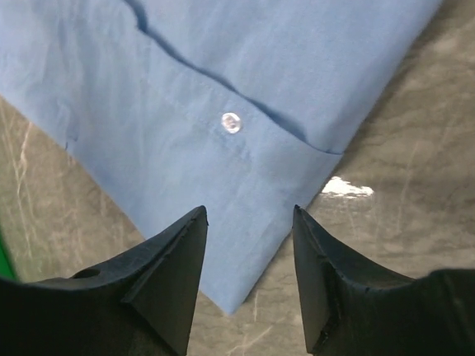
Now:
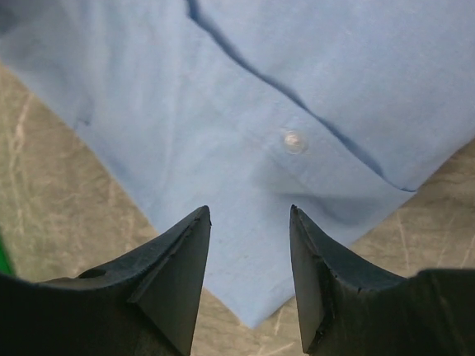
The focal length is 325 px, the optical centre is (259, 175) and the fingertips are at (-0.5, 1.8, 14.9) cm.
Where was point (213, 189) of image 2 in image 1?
[178, 179]
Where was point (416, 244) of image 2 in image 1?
[357, 207]
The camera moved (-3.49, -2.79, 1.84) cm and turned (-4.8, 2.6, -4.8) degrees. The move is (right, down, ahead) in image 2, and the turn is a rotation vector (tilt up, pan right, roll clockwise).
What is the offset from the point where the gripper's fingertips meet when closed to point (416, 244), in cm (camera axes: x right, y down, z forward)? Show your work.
In image 1: (357, 207)
Lens distortion: small
Corrected for the turn = (357, 207) rotated by (4.8, -2.6, 4.8) degrees = (339, 187)
Shift in x = 339 − 416 = -77 px
Pixels from centre = 339 − 259 = 80 px
Depth = (focal length × move right − pixels from centre × move ahead) / shift = (325 × (-3.49) − 80 × 1.84) / (-77) = (-1134.25 − 147.2) / (-77) = -1281.45 / (-77) = 16.6 cm
Right of the camera = (x − centre x) × depth / focal length = (416 − 259) × 16.6 / 325 = 8.0 cm
Down from the camera = (y − centre y) × depth / focal length = (244 − 175) × 16.6 / 325 = 3.5 cm
Offset = (right, down, depth) − fingertips = (8.0, 3.5, 16.6) − (-0.5, 1.8, 14.9) = (8.5, 1.7, 1.7) cm
Between the fingers? no
